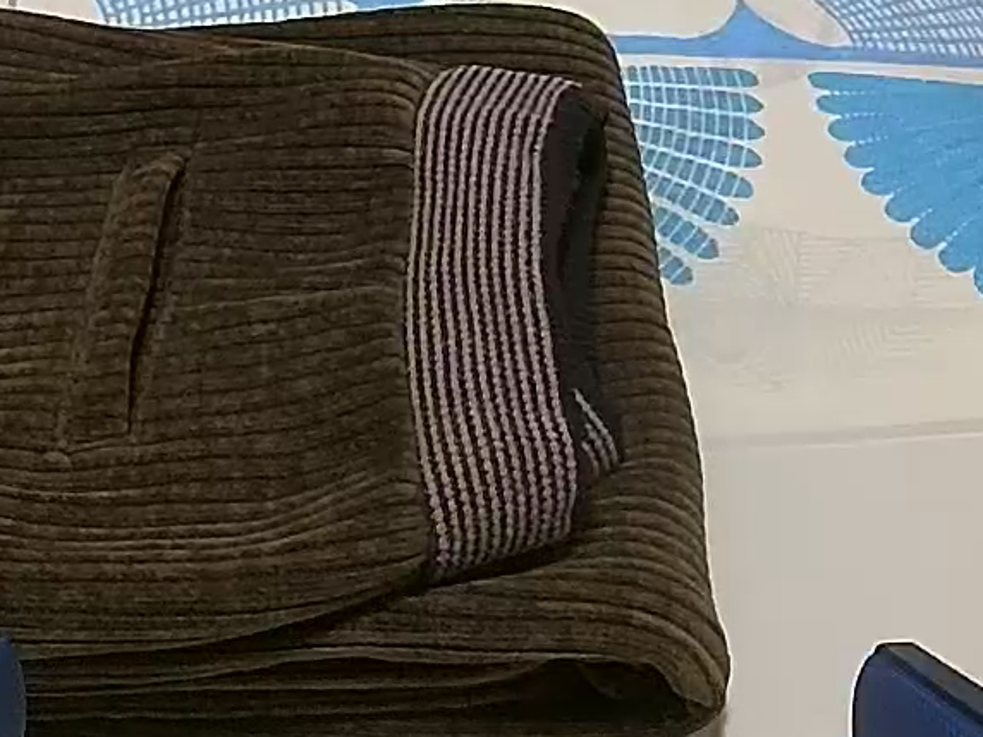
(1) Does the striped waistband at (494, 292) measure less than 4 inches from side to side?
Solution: Yes.
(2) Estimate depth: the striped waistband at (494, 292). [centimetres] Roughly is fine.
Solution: It's roughly 31 centimetres from the lens.
